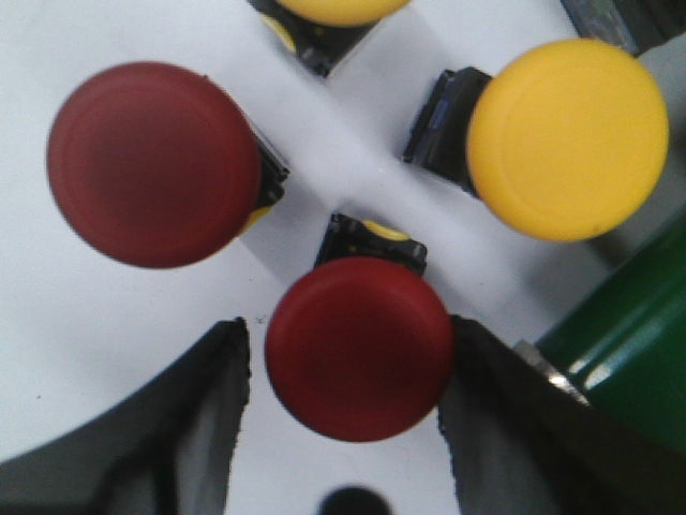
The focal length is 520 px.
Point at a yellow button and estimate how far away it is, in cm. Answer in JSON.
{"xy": [566, 137], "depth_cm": 10.0}
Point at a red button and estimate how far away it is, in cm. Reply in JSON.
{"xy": [358, 348], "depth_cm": 10.5}
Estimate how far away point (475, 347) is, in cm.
10.3
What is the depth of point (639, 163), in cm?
10.1
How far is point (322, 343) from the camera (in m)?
0.105
